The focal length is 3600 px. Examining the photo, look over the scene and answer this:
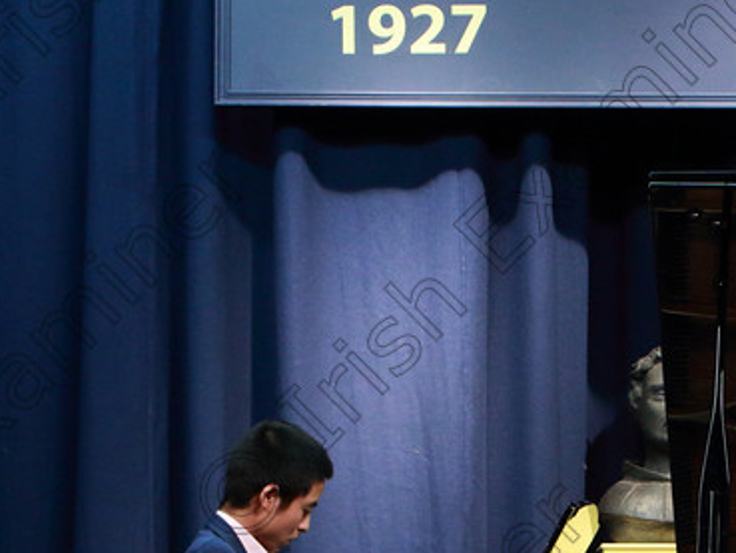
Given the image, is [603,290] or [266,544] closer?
[266,544]

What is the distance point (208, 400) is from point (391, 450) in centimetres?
47

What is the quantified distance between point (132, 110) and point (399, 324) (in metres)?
0.84

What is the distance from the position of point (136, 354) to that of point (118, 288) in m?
0.17

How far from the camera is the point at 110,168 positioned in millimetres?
8808

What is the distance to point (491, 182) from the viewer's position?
9.12 metres

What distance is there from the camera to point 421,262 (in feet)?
29.2

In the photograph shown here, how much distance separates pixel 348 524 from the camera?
345 inches

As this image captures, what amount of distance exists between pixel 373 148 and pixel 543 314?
2.08 ft

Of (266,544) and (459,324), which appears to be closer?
(266,544)

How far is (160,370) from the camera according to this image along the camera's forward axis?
8.91 meters

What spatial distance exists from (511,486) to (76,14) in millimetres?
1597

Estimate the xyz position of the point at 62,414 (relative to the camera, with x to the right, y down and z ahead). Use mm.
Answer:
(-750, 339, 8899)

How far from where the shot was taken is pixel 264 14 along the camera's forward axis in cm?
883

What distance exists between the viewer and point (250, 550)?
21.9 ft

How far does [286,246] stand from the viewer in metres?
8.83

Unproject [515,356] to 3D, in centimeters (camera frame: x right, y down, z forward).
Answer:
(36, 20, 890)

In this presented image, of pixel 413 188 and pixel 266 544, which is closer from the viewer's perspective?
pixel 266 544

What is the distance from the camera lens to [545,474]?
28.9ft

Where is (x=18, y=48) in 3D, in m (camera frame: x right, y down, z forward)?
(-0.86, -0.56, 9.00)

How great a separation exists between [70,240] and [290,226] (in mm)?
560
